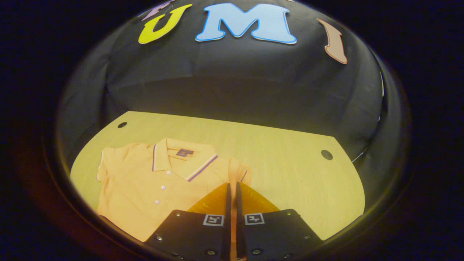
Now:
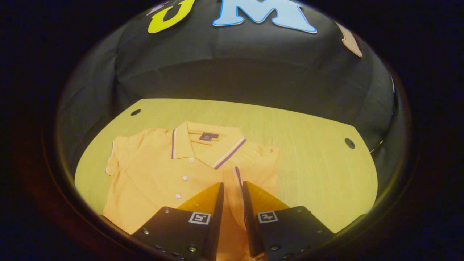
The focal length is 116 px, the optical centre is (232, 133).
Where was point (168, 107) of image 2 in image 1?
[151, 122]
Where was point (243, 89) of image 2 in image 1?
[220, 106]
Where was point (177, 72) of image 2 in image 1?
[160, 88]
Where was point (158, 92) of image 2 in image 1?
[143, 106]
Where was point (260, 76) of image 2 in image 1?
[235, 94]
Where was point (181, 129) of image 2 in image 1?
[160, 145]
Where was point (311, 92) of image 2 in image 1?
[287, 107]
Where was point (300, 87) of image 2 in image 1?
[275, 103]
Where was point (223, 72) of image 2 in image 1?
[201, 90]
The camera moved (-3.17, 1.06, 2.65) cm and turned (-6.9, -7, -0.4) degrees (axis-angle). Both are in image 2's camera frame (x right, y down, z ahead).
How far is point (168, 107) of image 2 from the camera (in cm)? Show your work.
Match in image 1: (151, 122)
Lens distortion: too large to triangulate
Depth by eye: about 37.3 cm
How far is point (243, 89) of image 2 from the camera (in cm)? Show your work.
Match in image 1: (220, 106)
Lens distortion: too large to triangulate
Depth by eye: about 35.3 cm
